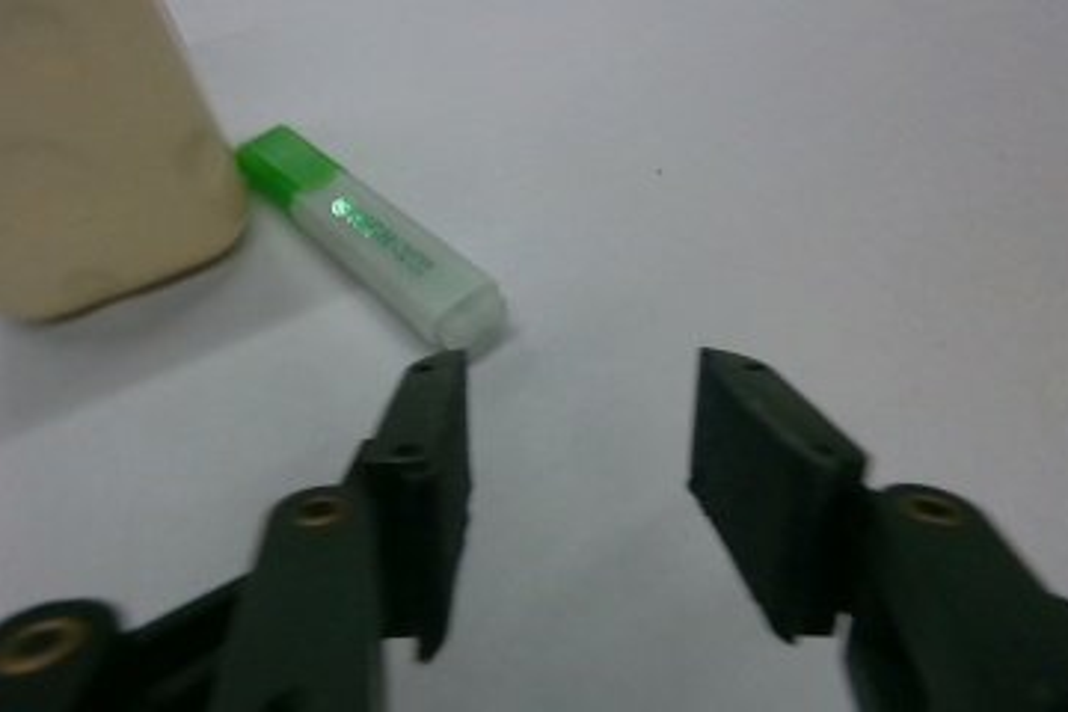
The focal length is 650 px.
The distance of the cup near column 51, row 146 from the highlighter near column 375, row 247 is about 3.2in.
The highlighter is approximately 0.9in in width.
